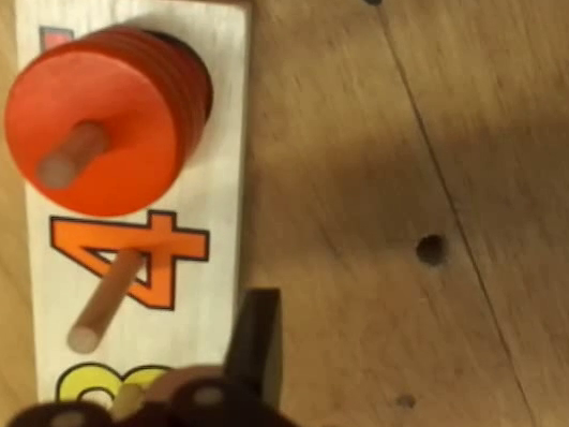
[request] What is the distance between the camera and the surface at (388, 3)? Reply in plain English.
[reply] The camera is 18.8 cm from the surface at (388, 3).
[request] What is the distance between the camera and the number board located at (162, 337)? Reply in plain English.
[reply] The camera is 22.2 cm from the number board located at (162, 337).
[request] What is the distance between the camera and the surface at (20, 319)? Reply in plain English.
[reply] The camera is 23.1 cm from the surface at (20, 319).
